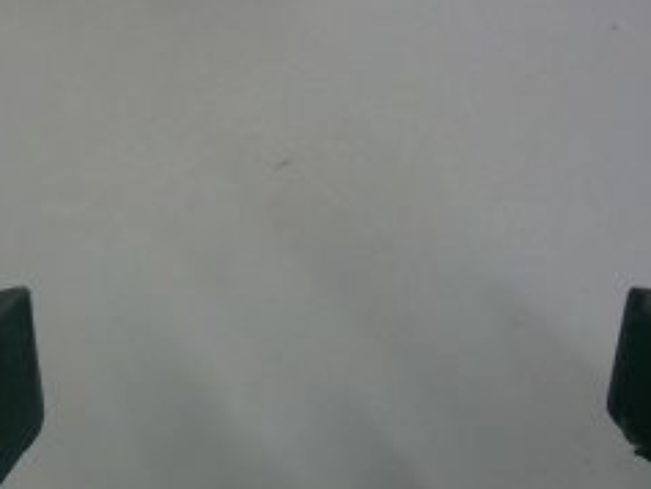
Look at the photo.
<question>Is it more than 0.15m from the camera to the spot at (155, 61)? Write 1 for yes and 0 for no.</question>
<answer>1</answer>
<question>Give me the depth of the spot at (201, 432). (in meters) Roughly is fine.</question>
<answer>About 0.14m.</answer>
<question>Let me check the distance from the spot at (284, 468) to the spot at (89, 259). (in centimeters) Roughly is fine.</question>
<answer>About 8cm.</answer>
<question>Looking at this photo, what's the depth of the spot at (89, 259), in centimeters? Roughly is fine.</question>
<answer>About 16cm.</answer>
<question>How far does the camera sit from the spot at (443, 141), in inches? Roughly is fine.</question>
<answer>About 7in.</answer>
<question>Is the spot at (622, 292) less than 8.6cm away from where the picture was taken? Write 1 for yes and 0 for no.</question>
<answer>0</answer>
